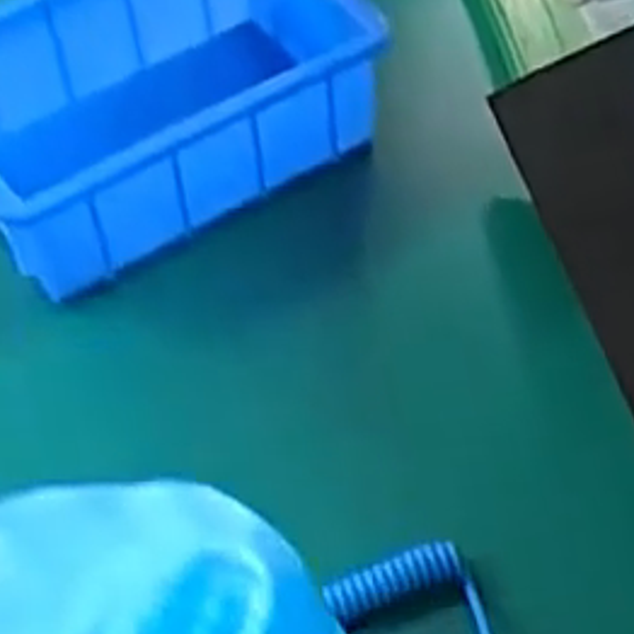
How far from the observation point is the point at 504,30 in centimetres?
53.0

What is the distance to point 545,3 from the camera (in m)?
0.538

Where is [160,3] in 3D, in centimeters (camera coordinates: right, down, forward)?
(-5.5, -11.1, 52.0)

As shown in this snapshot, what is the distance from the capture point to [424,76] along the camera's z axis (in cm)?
58.0

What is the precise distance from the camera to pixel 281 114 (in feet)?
1.549

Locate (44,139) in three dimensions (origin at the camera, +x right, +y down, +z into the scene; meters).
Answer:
(-0.098, -0.065, 0.542)

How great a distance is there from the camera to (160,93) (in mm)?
547

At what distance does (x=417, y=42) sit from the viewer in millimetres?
593

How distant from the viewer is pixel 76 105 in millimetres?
537

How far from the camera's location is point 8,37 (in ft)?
1.633

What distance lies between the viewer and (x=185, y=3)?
1.723 feet
